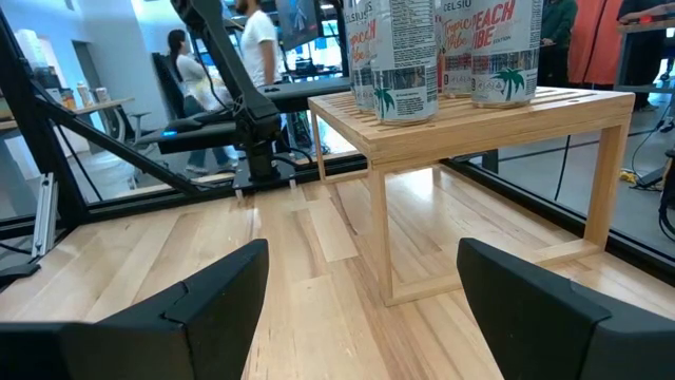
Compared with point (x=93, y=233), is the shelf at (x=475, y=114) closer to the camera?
yes
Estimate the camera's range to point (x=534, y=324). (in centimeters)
It's roughly 7.1 cm from the lens.
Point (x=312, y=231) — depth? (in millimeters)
It's 503 mm away.
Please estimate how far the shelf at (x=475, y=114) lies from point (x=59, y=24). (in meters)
I get 4.966 m.
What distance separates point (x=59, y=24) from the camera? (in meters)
Point (x=59, y=24) sits about 3.719 m away.
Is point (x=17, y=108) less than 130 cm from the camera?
yes
